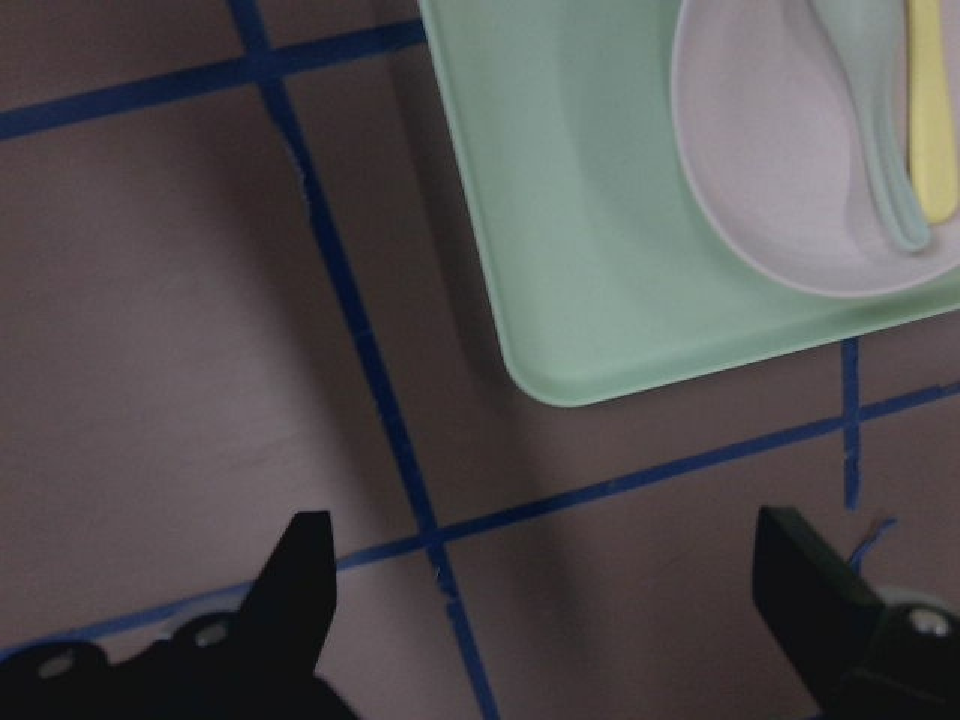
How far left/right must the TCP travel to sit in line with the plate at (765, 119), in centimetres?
10.7 right
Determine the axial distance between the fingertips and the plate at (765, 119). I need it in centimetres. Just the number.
18.4
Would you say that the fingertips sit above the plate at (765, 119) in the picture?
no
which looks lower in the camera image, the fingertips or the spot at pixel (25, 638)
the spot at pixel (25, 638)
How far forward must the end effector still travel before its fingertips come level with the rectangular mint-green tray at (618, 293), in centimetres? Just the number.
18.7
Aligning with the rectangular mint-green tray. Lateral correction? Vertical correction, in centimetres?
4.5 right, 3.2 up
